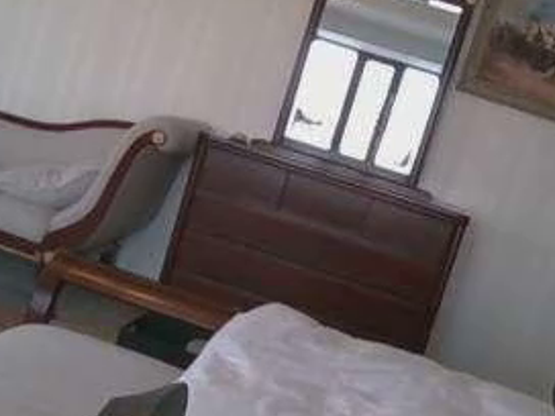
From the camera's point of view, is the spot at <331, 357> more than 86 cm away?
Yes
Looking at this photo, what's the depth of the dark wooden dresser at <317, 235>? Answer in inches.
127.1 in
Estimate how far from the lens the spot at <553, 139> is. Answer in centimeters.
348.7 cm
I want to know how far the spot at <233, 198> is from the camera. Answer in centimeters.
326.8 cm
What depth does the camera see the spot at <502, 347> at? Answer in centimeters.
357.2 cm
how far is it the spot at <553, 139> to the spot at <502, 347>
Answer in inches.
37.7 in
